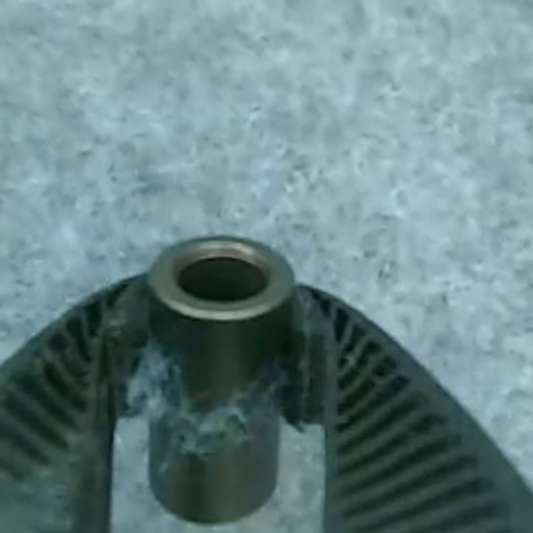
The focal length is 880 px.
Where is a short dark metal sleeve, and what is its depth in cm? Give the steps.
Location: (210, 357)
Opposite edges: (213, 522), (221, 238)
Size in pixels = √((221 - 213)² + (522 - 238)²) = 284 px
Real size ≈ 3.8 cm
Depth = focal length × real size / size in pixels = 880 × 3.8 / 284 = 11.8 cm
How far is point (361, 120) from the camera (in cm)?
14.1
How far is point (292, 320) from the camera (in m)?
0.114
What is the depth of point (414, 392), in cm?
10.1
